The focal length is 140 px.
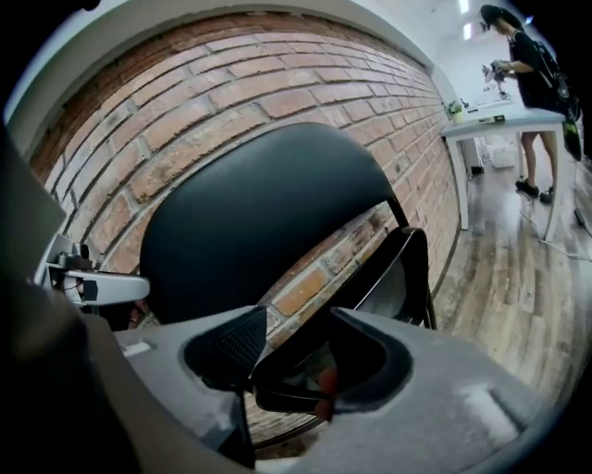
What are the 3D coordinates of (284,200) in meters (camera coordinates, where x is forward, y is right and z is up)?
(0.178, -0.018, 0.048)

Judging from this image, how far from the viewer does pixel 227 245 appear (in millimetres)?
156

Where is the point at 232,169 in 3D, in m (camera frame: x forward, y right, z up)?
(0.152, -0.079, 0.082)

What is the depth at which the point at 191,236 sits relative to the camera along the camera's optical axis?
0.140m

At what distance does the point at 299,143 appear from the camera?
177mm

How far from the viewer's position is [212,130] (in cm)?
16.2

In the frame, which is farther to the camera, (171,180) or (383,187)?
(383,187)

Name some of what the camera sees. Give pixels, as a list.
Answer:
- seat (402, 269)

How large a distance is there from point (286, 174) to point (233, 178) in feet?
0.218

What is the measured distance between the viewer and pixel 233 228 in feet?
0.519

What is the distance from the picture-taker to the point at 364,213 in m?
0.284

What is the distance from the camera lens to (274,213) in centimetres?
17.5

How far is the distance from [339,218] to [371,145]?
8.88 inches

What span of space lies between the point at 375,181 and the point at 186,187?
0.288m

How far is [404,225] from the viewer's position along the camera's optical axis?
26.2 centimetres

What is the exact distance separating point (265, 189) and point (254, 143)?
0.065m

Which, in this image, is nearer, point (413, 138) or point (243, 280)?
point (243, 280)

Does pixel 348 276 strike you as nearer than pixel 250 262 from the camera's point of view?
No
